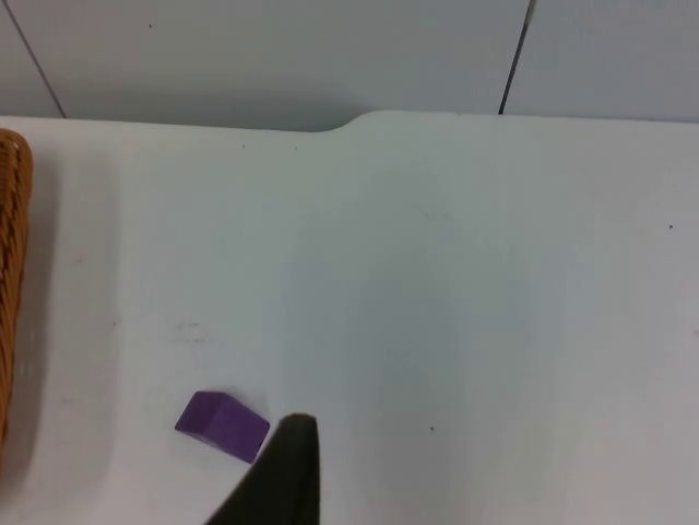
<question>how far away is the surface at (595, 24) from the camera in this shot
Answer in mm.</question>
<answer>approx. 493mm</answer>
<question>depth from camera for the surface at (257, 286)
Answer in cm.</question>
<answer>approx. 50cm</answer>
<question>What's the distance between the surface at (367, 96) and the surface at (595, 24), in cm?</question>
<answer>approx. 18cm</answer>
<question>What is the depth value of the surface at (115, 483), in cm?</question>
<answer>approx. 43cm</answer>
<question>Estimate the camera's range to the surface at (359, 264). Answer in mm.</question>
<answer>approx. 509mm</answer>
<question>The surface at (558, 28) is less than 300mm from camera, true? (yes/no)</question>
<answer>no</answer>
